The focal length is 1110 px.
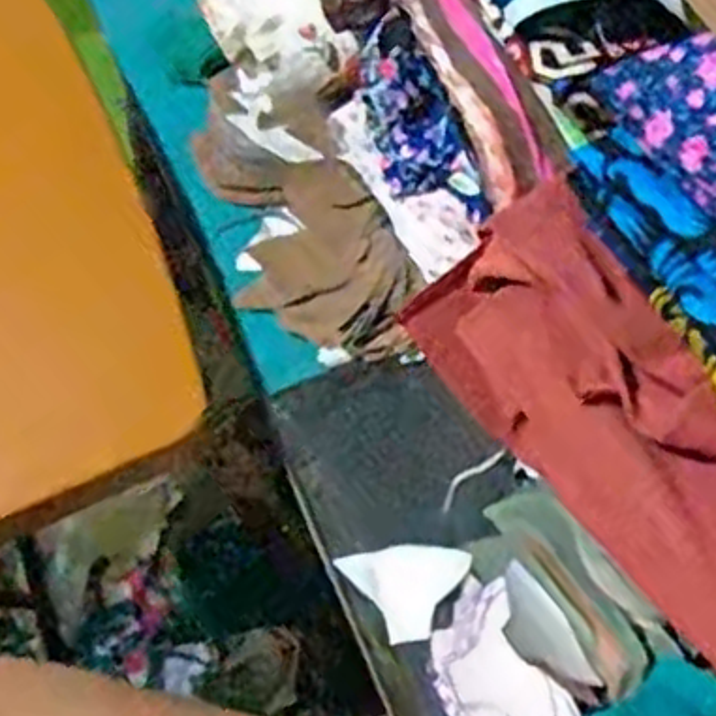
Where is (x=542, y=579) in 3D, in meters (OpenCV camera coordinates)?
(0.119, 0.139, 0.748)

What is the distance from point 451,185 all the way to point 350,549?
0.284 metres

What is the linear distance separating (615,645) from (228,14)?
454 millimetres

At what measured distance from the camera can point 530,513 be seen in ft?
2.474

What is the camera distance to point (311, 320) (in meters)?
0.862

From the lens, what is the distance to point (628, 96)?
0.423 m

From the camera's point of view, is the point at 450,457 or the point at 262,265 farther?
the point at 262,265

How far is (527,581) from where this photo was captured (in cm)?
74.6

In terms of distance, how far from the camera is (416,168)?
1.958ft

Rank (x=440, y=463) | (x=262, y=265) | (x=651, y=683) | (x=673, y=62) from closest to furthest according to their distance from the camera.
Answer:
(x=673, y=62), (x=651, y=683), (x=440, y=463), (x=262, y=265)

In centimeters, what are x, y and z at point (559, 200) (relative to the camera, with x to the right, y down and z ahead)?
(8.7, -6.8, 47.2)

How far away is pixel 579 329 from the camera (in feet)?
1.513

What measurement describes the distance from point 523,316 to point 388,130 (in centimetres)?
17.4

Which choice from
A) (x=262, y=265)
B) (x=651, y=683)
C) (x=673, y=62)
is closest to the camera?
(x=673, y=62)

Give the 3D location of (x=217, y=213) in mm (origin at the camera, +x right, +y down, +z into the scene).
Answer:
(-118, -122, 928)

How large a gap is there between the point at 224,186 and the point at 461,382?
1.590ft

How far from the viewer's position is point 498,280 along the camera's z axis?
48.2cm

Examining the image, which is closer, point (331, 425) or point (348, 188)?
point (331, 425)

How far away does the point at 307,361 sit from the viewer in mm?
846

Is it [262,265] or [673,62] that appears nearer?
[673,62]

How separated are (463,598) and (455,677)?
5.2 cm

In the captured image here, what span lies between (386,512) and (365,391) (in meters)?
0.093

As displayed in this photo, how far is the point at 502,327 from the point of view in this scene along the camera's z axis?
48.2 cm
